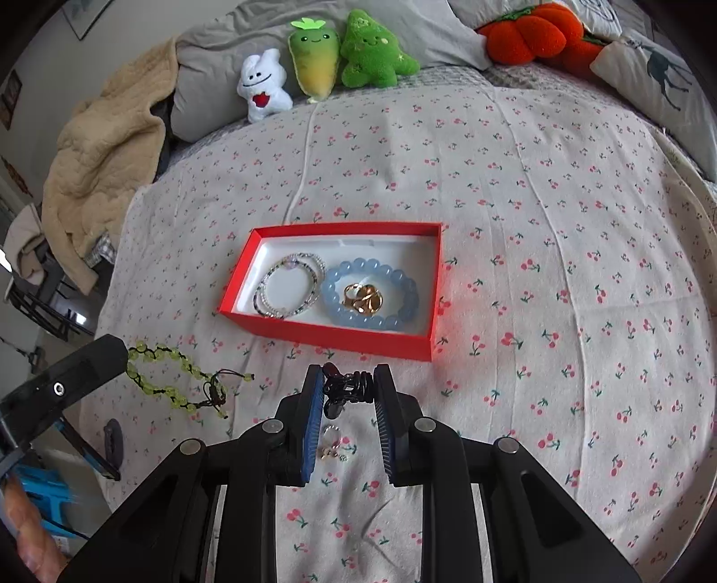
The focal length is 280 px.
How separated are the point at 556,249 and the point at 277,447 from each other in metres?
0.269

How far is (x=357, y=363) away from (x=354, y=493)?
0.107m

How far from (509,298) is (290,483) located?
21.3 centimetres

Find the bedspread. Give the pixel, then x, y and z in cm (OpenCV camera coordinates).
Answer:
(538, 224), at (18.7, -7.8, 22.1)

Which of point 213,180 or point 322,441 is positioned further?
point 213,180

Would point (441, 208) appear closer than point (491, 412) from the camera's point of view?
No

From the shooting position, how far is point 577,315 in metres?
0.173

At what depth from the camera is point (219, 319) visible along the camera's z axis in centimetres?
28.3

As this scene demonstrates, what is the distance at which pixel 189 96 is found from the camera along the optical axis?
52.6 cm

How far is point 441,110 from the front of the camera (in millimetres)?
309

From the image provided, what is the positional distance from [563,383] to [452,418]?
0.301 feet

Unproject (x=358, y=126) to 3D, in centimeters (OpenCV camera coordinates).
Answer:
(1.1, -25.7, 34.3)

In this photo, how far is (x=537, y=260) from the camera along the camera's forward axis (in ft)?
0.681

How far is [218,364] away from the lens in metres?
0.258

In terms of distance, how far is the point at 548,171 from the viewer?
0.247 metres

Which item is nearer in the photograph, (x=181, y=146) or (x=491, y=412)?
(x=491, y=412)

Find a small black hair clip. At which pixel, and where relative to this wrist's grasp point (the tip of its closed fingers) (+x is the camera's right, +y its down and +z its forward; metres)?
(347, 387), offset (-0.002, 0.000, -0.014)

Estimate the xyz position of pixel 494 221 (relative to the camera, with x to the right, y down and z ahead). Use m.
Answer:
(0.140, -0.080, 0.236)

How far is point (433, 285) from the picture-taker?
19.2 centimetres

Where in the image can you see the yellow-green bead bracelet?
(173, 379)
